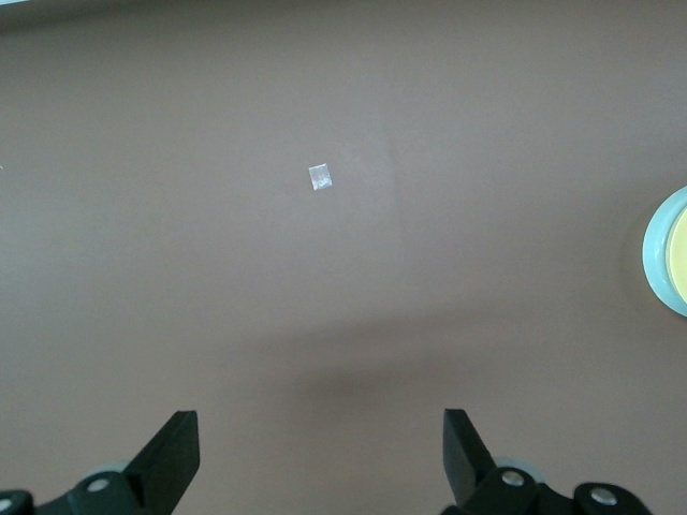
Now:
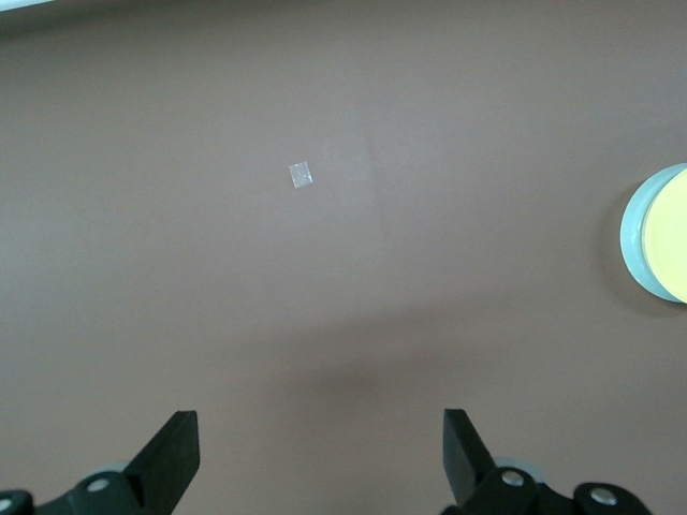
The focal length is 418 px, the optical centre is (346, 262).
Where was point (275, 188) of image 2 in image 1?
[293, 189]
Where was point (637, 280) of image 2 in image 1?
[657, 296]
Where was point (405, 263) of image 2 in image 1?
[423, 270]
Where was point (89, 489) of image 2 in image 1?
on the gripper
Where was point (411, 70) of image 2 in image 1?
[436, 75]
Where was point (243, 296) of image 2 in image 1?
[256, 299]
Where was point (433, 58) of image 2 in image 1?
[458, 64]
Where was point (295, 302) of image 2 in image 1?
[310, 306]
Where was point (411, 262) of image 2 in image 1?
[429, 269]
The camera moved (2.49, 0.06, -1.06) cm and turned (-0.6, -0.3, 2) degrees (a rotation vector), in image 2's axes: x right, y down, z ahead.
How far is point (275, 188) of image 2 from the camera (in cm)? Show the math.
Same point in image 1: (293, 189)
Lens distortion: small
Without the rotation = (293, 189) rotated by (0.6, 0.3, -2) degrees = (293, 186)
Disparity in x = 293 - 275 = 18 px
Pixels from centre = 293 - 346 = -53 px
Depth = (focal length * move right - pixels from centre * move ahead) / disparity = (418 * 2.49 - (-53) * (-1.06)) / 18 = (1040.82 - 56.18) / 18 = 984.64 / 18 = 54.7 cm
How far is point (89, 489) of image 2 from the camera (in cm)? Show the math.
Same point in image 1: it moves with the camera, so can't triangulate
Estimated depth ~ 10.2 cm
